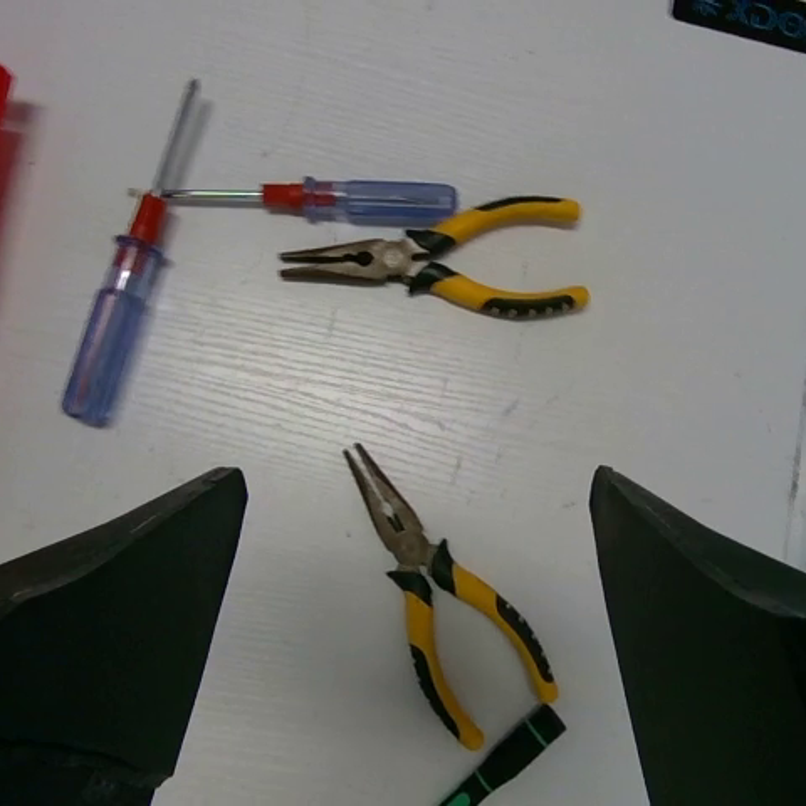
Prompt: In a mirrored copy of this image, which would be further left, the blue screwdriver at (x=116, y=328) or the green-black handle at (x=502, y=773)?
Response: the green-black handle

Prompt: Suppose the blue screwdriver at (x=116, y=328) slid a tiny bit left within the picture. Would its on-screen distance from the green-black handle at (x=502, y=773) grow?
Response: yes

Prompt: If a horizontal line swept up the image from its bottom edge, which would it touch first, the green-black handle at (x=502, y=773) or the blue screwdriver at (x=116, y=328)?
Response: the green-black handle

